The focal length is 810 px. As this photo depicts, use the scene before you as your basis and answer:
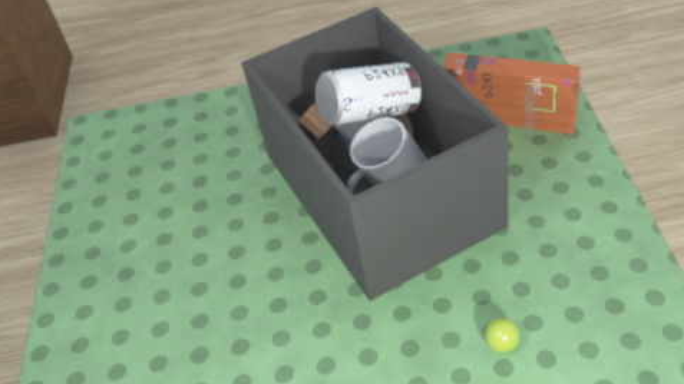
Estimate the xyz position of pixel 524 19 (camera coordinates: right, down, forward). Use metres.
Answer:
(0.538, -0.511, 2.347)

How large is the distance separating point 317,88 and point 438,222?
228mm

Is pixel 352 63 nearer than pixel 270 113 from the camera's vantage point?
No

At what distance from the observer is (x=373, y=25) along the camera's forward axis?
42.91 inches

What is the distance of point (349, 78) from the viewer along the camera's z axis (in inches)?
38.32

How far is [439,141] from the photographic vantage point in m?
1.069

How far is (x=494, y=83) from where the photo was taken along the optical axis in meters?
1.083

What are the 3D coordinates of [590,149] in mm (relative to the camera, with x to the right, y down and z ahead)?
(335, -57, 1077)

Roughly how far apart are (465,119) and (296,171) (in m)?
0.222

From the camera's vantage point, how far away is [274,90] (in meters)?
1.081

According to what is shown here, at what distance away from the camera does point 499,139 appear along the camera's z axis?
2.928ft

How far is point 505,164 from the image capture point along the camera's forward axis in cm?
92.5

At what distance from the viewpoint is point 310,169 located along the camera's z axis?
94.0 centimetres

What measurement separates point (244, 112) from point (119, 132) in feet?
0.626

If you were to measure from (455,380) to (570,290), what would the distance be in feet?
0.575
